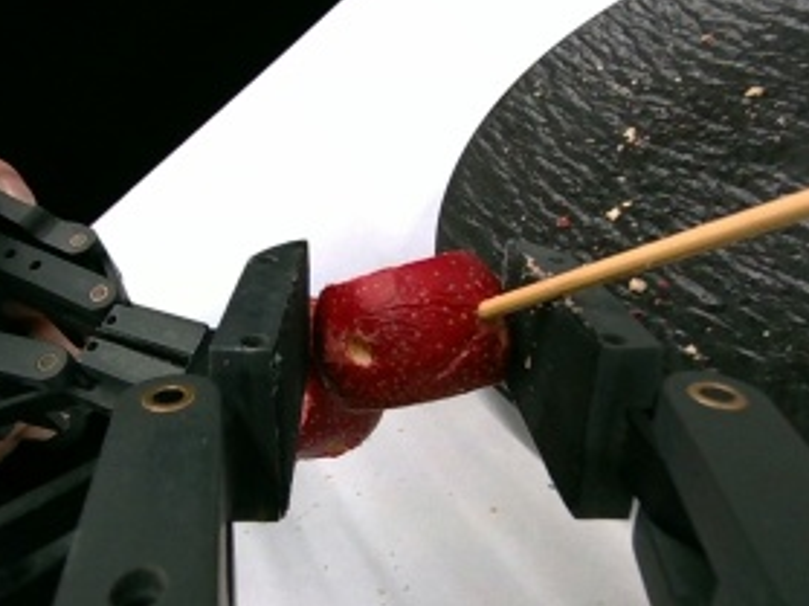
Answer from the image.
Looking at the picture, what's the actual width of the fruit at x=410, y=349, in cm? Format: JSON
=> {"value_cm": 2.4}
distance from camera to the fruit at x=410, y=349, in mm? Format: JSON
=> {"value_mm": 89}
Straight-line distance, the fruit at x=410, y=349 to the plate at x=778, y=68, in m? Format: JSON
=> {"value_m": 0.186}
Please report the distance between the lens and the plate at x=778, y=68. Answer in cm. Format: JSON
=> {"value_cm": 20.1}
